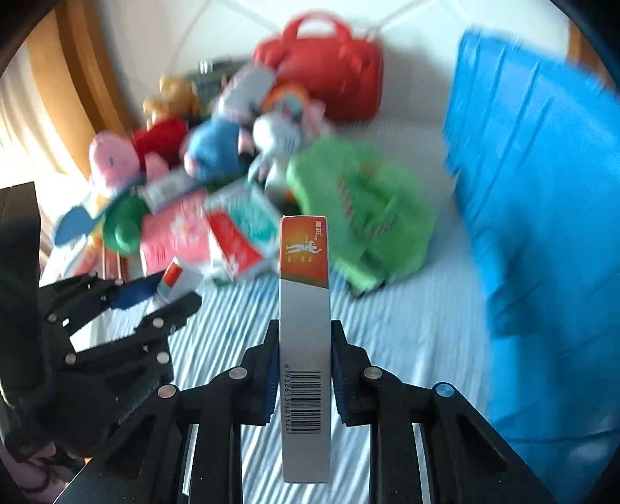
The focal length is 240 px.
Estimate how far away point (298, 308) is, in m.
0.10
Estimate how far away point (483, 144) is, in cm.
18.4
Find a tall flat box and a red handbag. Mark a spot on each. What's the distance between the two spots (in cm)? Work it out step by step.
Tall flat box: pixel (304, 349), depth ~ 9.8 cm
Red handbag: pixel (329, 74), depth ~ 38.9 cm
Gap across the image ~ 44.3 cm
Depth gap = 38.9 - 9.8 = 29.1 cm
Distance = sqrt(gap across the image**2 + depth gap**2) = sqrt(44.3**2 + 29.1**2) = 53.0 cm
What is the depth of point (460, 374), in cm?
22.0
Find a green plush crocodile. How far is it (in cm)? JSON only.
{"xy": [360, 209], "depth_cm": 29.2}
